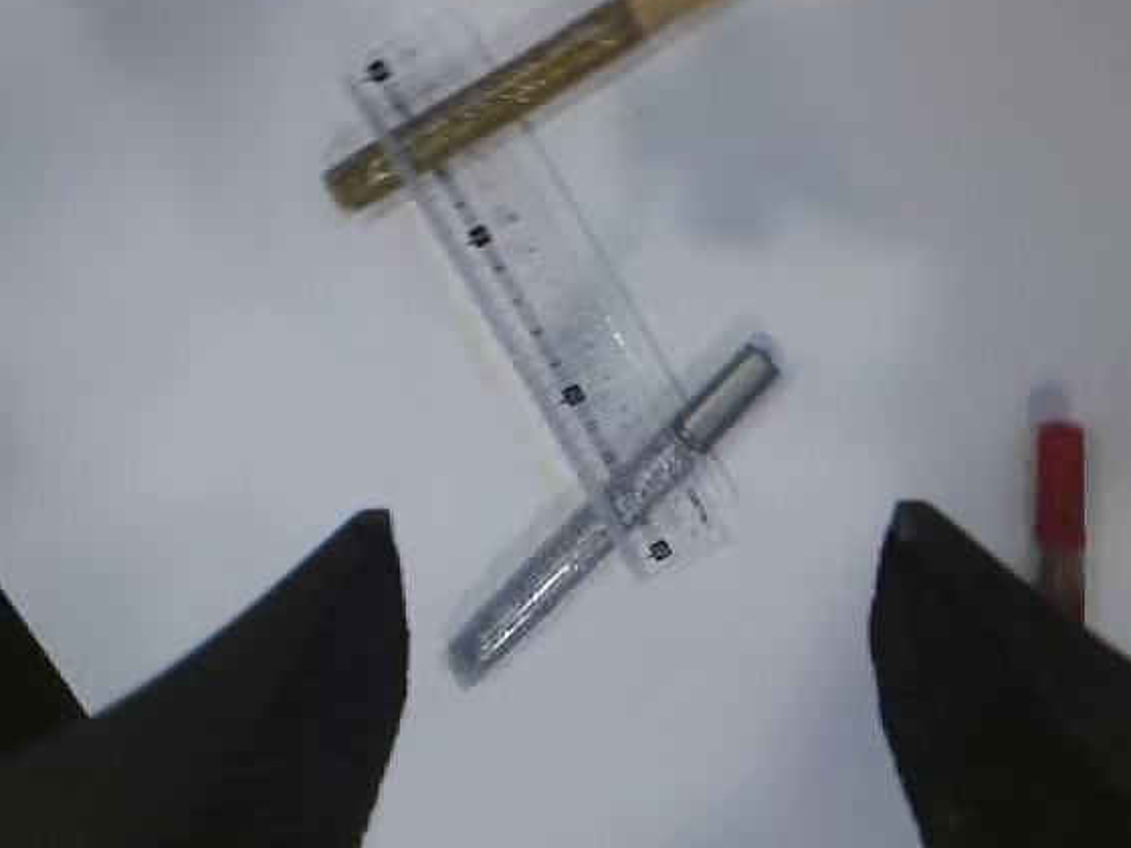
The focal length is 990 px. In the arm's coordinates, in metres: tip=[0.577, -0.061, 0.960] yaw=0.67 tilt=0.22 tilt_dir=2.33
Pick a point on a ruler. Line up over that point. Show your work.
Ruler: at (546, 291)
Spot straight below the gripper: (636, 293)
Error right in the picture ≈ -0.026 m
Error up in the picture ≈ 0.000 m
Picture right, in the arm's axes = (cos(yaw), sin(yaw)) = (cos(0.67), sin(0.67)) = (0.784, 0.621)
Picture up, in the arm's axes = (-sin(yaw), cos(yaw)) = (-0.621, 0.784)
Move = error right · picture right + error up · picture up = -0.026 · (0.784, 0.621) + 0.000 · (-0.621, 0.784) = (-0.020, -0.016) m
Goal = tip + move = (0.577, -0.061) + (-0.020, -0.016) = (0.557, -0.077) m
Distance to move = √((-0.020)² + (-0.016)²) = 0.026 m
Lined up already (within 0.02 m)? 0.026 ≥ 0.02, so no
